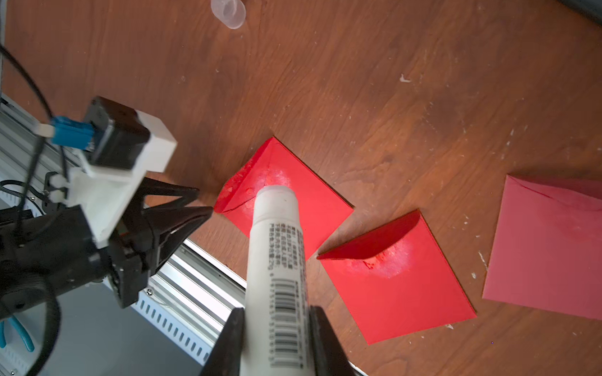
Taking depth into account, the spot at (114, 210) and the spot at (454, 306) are 308 mm apart.
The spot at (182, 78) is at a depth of 262 mm.
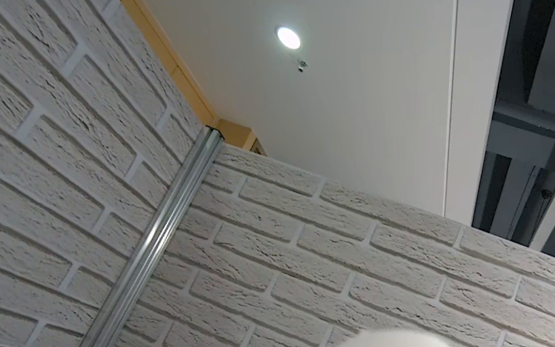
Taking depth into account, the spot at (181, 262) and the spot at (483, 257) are 517 mm apart.
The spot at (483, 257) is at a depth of 668 mm.
